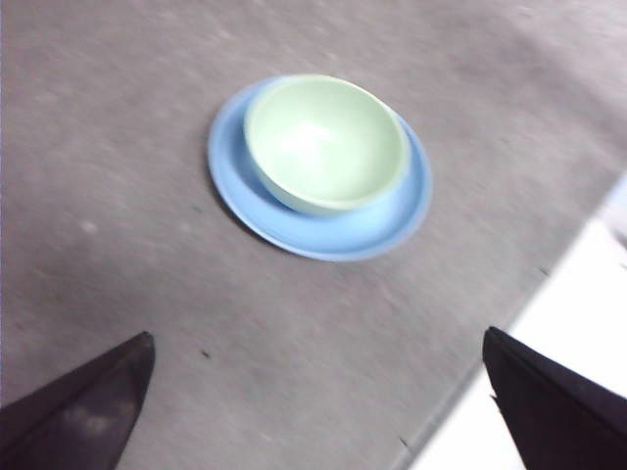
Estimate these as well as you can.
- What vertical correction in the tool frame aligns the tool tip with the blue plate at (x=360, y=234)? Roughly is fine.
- Down: 65 millimetres
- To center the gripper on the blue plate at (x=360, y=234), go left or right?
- Right
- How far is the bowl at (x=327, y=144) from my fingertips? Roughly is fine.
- 334 millimetres
